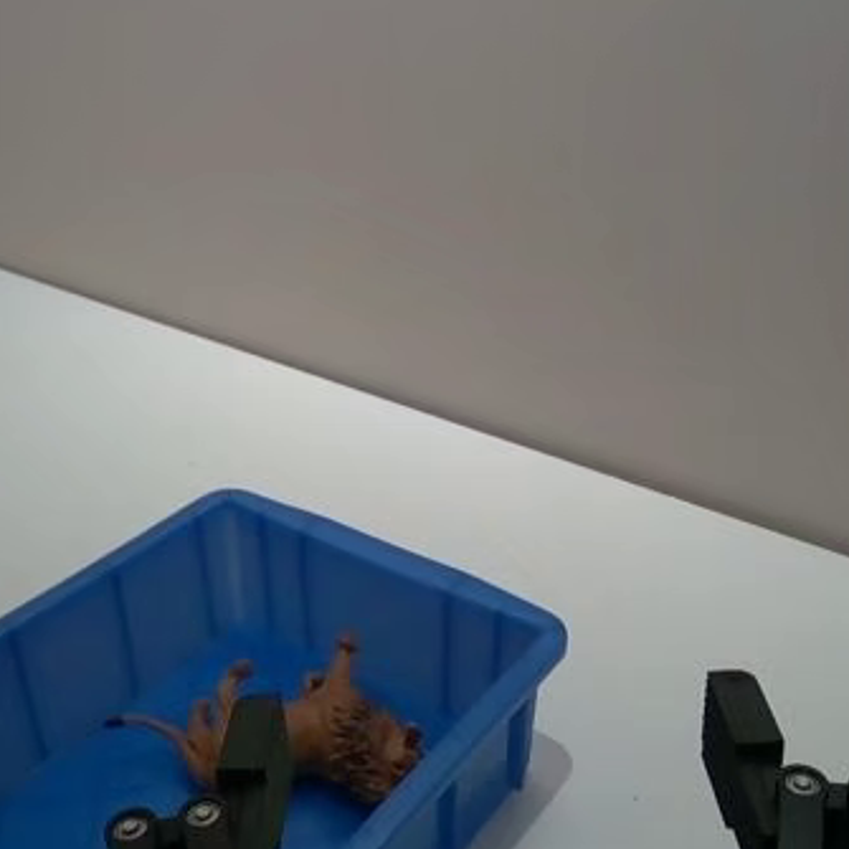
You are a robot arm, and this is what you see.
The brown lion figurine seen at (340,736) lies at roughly 0.37 metres from the camera.
